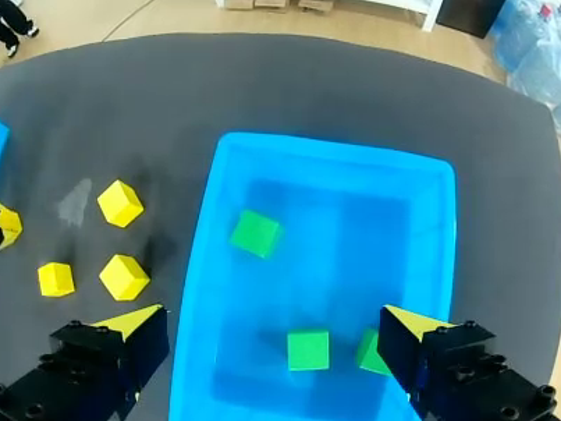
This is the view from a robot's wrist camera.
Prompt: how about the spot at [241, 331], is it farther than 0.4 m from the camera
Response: no

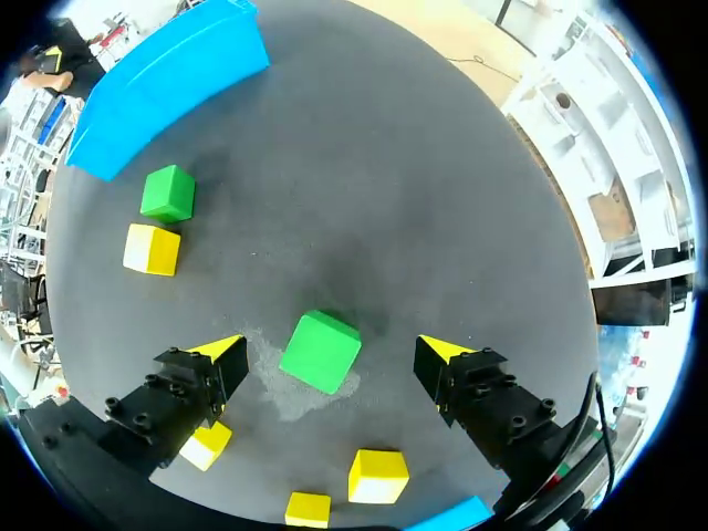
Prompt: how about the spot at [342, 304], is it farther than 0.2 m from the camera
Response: no

